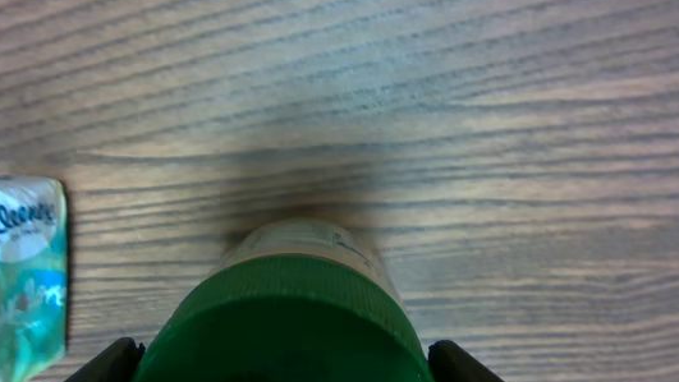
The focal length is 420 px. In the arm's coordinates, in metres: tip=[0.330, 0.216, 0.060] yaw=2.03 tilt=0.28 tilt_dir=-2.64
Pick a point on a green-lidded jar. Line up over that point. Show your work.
Green-lidded jar: at (283, 360)
Where the gripper would land: (297, 362)
Gap right in the picture: about -0.002 m
Gap up in the picture: about 0.012 m
Picture right, in the arm's axes = (cos(yaw), sin(yaw)) = (cos(2.03), sin(2.03)) = (-0.443, 0.896)
Picture up, in the arm's axes = (-sin(yaw), cos(yaw)) = (-0.896, -0.443)
Move = gap right * picture right + gap up * picture up = -0.002 * (-0.443, 0.896) + 0.012 * (-0.896, -0.443) = (-0.010, -0.007) m
New position = tip + move = (0.330, 0.216) + (-0.010, -0.007) = (0.320, 0.209) m
Length of the move = sqrt((-0.010)^2 + (-0.007)^2) = 0.012 m
Lined up already (within 0.02 m)? 0.012 < 0.02, so yes
